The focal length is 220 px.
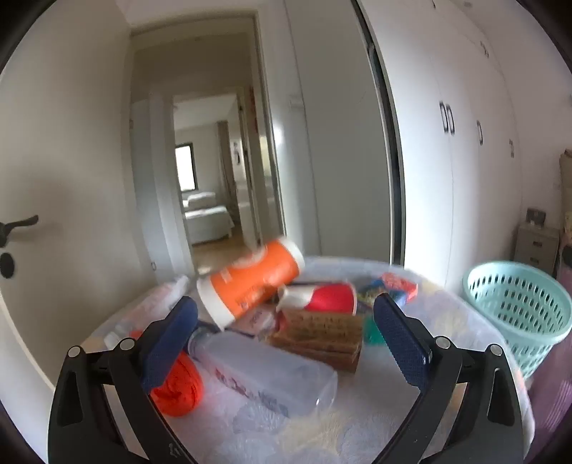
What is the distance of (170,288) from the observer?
293 mm

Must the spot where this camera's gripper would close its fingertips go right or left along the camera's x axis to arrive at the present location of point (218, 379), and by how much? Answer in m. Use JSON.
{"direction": "left", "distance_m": 0.068}

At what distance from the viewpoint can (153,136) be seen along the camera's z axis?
174.5cm

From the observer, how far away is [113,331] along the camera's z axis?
254mm

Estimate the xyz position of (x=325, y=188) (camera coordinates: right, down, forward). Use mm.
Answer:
(184, -224, 997)

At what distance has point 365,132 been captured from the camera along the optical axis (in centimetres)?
61.4

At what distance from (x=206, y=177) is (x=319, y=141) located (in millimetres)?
4273

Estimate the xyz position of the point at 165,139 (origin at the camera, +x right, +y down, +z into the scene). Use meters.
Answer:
(-1.252, -1.012, 1.877)

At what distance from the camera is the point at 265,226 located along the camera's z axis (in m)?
2.340

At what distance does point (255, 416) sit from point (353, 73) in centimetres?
82.4

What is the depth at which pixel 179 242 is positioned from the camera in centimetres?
214.6

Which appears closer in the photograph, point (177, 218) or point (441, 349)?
point (441, 349)

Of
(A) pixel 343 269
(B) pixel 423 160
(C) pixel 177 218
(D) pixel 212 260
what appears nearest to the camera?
(A) pixel 343 269

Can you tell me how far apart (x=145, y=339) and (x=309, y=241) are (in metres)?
1.169

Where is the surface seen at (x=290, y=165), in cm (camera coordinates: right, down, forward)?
(2.1, -35.8, 106.6)

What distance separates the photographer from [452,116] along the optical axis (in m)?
0.630

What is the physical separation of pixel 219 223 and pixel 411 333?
379.0cm

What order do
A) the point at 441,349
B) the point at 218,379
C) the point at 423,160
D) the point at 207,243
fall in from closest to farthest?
the point at 441,349, the point at 218,379, the point at 423,160, the point at 207,243

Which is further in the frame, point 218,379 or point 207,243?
point 207,243

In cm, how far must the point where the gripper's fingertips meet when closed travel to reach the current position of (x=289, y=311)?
8.0

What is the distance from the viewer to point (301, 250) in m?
1.219

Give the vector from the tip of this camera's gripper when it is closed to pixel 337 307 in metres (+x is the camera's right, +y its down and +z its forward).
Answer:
(0.050, 0.034, 0.071)

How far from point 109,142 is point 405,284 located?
4.010 feet

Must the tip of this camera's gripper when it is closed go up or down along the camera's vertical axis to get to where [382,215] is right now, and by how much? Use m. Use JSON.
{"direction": "up", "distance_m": 0.101}

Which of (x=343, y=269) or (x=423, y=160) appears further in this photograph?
(x=423, y=160)

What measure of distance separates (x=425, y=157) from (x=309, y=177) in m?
0.623

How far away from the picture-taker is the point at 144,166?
5.863ft
